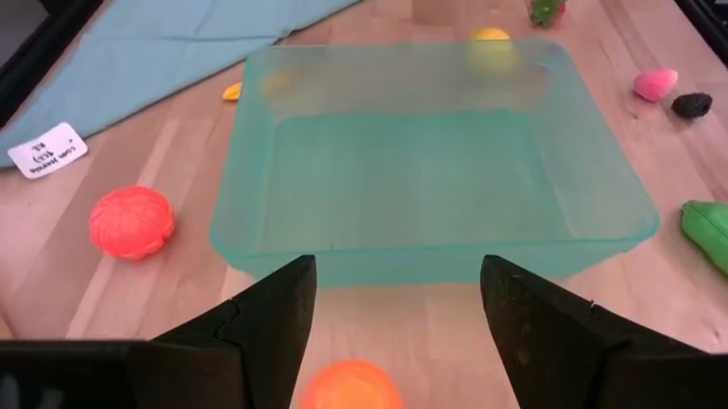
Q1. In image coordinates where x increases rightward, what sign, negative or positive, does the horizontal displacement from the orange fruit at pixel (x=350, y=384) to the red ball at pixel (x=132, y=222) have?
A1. negative

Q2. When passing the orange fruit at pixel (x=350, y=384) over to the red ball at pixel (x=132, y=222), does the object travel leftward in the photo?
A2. yes

